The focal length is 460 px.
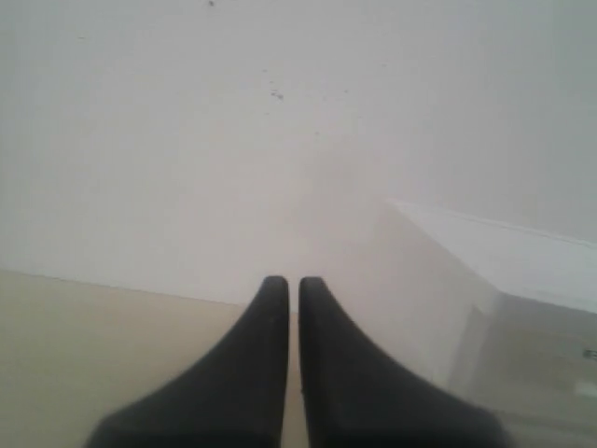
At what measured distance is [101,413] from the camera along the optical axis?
0.371 metres

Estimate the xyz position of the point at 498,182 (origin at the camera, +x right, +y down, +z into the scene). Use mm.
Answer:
(249, -26, 571)

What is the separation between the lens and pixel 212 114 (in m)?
0.507

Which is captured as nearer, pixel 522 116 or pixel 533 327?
pixel 533 327

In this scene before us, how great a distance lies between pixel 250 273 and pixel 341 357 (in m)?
0.504

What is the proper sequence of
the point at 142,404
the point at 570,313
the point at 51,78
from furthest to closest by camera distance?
1. the point at 51,78
2. the point at 570,313
3. the point at 142,404

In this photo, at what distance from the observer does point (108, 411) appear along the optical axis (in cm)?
37.6

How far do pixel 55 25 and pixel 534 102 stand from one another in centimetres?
53.2

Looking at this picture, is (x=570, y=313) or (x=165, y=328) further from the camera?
(x=165, y=328)

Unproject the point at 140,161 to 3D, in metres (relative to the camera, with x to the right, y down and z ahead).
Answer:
(-0.173, -0.047, 0.510)

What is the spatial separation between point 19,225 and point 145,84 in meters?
0.209

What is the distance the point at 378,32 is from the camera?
0.503m

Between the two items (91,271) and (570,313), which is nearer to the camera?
(570,313)

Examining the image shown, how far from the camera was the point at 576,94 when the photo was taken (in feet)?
1.817

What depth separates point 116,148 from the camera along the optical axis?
0.502m

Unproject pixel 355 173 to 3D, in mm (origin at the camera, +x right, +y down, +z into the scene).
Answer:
(70, -36, 545)

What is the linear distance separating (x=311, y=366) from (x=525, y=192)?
0.580 meters

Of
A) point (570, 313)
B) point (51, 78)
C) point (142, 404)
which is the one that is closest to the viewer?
point (142, 404)

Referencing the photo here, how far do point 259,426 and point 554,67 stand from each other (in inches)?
23.55

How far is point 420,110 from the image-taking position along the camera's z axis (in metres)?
0.533

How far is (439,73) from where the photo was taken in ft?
1.717

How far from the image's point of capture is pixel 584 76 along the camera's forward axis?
1.800ft

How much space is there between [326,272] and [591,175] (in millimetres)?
358
